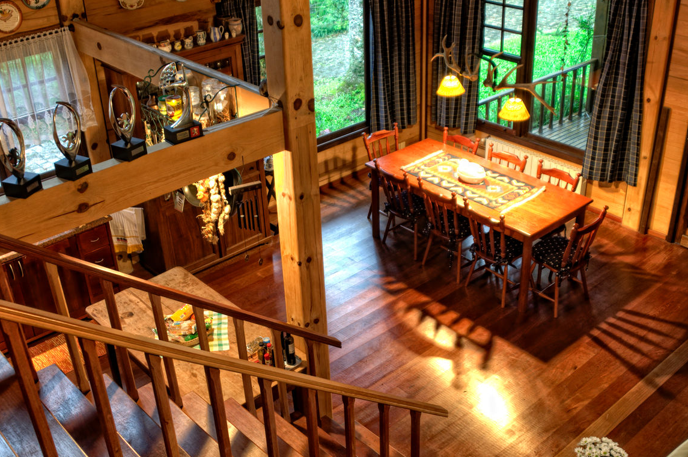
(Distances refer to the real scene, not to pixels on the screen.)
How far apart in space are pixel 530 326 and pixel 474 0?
3.50 m

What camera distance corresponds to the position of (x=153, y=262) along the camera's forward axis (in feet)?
21.3

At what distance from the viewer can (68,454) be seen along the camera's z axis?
7.84ft

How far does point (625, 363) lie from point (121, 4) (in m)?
4.73

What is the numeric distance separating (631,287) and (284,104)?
13.5 feet

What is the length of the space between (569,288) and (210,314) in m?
3.22

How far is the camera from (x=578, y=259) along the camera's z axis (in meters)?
6.04

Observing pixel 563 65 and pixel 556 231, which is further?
pixel 563 65

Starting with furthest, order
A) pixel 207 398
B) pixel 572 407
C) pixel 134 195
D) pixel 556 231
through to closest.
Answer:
pixel 556 231 > pixel 572 407 > pixel 207 398 > pixel 134 195

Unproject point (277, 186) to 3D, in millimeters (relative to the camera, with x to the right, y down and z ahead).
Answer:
(-336, -213, 3771)

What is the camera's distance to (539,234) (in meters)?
5.85

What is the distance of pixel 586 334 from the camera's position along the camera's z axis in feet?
19.1

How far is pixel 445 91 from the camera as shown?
6.14 metres

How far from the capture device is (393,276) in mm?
6587

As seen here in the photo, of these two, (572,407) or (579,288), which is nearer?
(572,407)

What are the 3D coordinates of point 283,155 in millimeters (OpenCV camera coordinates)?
(-294, -353, 3584)

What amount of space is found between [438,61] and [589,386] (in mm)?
4170

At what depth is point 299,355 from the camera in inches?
176

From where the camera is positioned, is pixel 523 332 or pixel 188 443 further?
pixel 523 332

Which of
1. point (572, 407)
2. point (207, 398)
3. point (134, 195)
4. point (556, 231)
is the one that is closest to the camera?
point (134, 195)

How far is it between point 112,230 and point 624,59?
4.65m

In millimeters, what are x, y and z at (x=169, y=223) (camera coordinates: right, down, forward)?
(-1470, -44, 6224)

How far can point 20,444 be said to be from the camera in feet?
7.91
